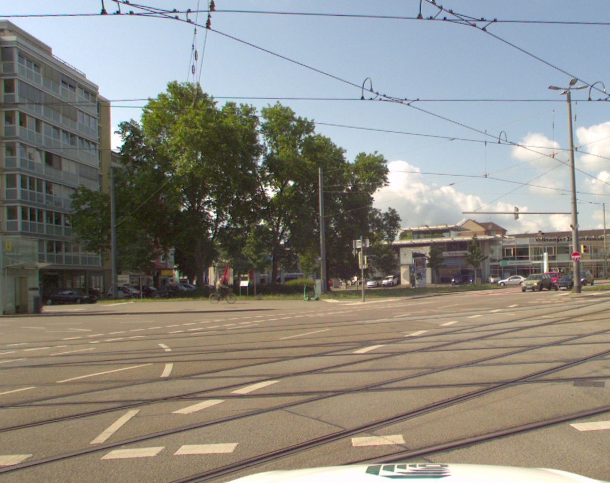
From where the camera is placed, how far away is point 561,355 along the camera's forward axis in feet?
27.6

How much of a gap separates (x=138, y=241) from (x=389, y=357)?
41.6 m

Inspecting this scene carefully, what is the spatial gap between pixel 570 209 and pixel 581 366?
28023 mm

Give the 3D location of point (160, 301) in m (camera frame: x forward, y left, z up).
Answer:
(43.68, 11.08, -4.87)

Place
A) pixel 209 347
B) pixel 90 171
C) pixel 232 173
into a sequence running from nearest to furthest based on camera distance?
1. pixel 209 347
2. pixel 232 173
3. pixel 90 171

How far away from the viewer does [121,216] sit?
48300mm

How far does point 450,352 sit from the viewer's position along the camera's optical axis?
31.5ft

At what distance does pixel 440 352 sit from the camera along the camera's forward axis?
31.8 ft

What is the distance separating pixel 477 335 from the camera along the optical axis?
12.1 meters

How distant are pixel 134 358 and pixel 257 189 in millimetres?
36727

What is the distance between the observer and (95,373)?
9904 millimetres

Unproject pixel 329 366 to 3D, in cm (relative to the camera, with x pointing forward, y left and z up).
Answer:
(907, -50, -222)

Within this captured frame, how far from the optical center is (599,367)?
7141mm

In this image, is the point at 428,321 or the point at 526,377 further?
the point at 428,321

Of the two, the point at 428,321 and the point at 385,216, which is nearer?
the point at 428,321

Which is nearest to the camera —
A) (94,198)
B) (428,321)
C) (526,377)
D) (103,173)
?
(526,377)

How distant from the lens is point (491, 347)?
9823 millimetres

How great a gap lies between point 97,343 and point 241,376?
28.9 ft

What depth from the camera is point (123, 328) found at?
67.8 ft

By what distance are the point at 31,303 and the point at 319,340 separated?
2568 cm

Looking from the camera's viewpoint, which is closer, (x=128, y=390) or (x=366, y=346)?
(x=128, y=390)

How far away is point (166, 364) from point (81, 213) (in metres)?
41.5

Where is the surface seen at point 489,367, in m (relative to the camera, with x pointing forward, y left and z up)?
(7.70, -3.02, -2.01)
